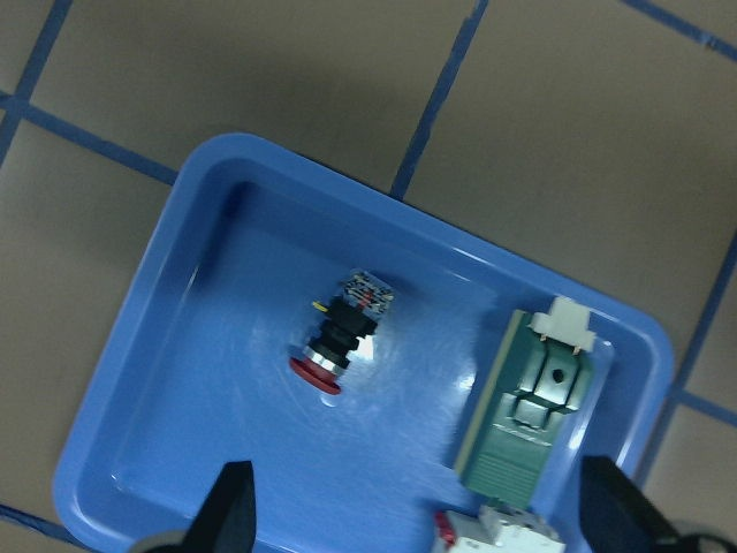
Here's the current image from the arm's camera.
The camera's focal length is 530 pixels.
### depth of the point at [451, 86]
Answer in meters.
Roughly 0.354 meters.

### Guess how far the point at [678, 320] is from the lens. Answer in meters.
Roughly 0.376 meters.

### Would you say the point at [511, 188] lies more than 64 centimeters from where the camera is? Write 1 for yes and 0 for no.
0

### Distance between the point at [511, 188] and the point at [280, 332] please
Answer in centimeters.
Roughly 18.2 centimeters.

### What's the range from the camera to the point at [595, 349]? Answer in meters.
Roughly 0.370 meters.

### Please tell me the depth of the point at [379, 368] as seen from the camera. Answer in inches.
Roughly 13.9 inches.

